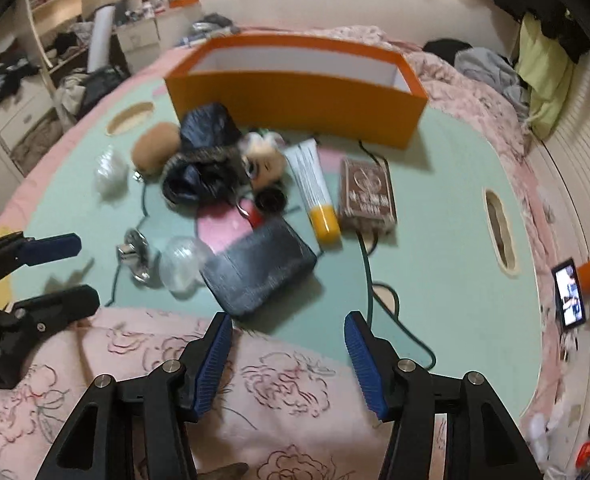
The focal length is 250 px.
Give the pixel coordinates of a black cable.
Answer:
[367, 262]

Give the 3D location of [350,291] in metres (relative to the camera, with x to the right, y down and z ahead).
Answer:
(0.035, 0.033, 0.153)

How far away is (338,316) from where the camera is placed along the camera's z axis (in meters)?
0.145

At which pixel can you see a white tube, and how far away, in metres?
[314, 181], 0.173 metres

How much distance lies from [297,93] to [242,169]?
0.082 metres

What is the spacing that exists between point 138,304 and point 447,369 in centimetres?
21.5

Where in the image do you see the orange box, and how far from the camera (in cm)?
[296,97], 18.7 cm

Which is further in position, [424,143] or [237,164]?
[424,143]

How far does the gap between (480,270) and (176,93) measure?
12.33 inches

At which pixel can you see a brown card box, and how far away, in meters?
(366, 193), 0.165 meters

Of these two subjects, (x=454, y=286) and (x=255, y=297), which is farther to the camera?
(x=454, y=286)

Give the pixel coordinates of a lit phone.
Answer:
(569, 298)

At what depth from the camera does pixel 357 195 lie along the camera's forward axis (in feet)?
0.537

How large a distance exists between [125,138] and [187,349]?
0.271 meters

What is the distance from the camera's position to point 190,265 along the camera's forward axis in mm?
145

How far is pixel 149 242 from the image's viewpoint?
0.538ft

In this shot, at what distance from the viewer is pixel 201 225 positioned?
0.564 feet

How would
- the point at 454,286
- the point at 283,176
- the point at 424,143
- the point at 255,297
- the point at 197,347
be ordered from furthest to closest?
the point at 424,143 → the point at 283,176 → the point at 454,286 → the point at 255,297 → the point at 197,347

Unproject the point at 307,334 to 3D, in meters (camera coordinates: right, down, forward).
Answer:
(0.008, 0.055, 0.139)

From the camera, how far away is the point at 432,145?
233 millimetres

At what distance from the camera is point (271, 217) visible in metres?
0.146

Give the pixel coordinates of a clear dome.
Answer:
(183, 266)

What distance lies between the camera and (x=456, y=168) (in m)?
0.218
